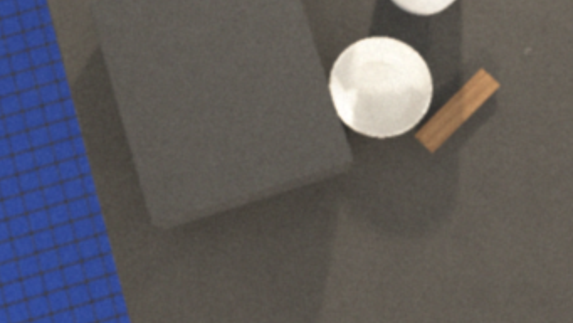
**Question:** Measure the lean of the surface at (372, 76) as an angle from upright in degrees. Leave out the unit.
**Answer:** 90

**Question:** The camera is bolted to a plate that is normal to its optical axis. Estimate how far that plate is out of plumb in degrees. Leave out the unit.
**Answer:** 82

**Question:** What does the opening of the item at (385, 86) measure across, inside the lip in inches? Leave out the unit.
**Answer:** 3.4

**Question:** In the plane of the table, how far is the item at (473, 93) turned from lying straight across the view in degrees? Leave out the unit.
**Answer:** 45

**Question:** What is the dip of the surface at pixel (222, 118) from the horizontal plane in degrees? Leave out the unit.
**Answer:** 0

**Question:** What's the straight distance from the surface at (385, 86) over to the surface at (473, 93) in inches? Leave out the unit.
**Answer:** 3.1

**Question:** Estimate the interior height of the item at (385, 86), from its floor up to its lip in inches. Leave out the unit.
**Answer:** 0.8

